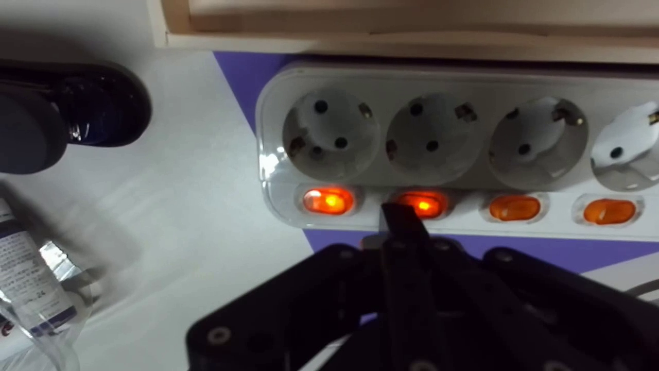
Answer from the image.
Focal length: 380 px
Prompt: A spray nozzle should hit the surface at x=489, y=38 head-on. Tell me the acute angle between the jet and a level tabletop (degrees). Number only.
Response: 16

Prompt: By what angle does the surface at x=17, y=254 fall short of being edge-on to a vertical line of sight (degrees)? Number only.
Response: 14

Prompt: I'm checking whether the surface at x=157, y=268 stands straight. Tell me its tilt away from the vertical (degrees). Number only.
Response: 90

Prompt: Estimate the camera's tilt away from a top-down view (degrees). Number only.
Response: 25

